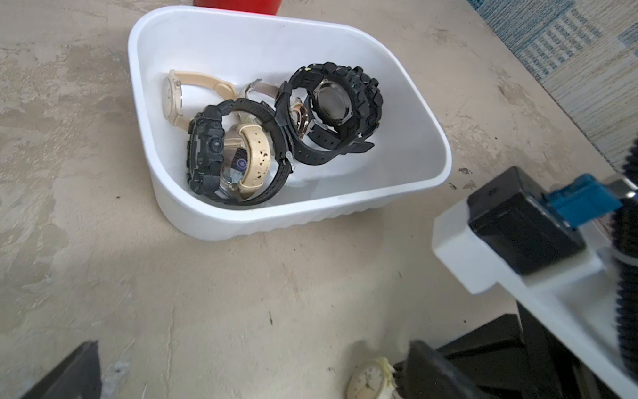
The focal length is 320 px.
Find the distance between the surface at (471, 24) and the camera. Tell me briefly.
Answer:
Roughly 64 centimetres.
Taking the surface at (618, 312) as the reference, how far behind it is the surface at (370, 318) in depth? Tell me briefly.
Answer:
The surface at (370, 318) sits 10 centimetres further back.
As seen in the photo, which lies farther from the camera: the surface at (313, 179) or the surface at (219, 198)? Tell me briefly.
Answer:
I'd go with the surface at (313, 179).
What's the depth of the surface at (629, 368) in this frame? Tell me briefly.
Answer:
Roughly 15 centimetres.
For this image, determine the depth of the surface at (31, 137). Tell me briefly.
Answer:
The camera is 18 centimetres from the surface at (31, 137).
